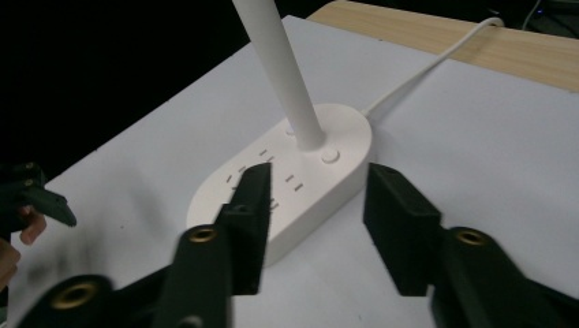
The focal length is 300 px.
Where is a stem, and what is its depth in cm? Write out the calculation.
Pixel: (284, 75)
Edges: (268, 77), (296, 64)
Apparent span = √((296 - 268)² + (77 - 64)²) = 31 px
Physical span ≈ 2.1 cm
Depth = focal length × physical span / apparent span = 300 × 2.1 / 31 = 20.3 cm
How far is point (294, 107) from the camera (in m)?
0.217
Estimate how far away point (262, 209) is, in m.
0.084
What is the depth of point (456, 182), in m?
0.223
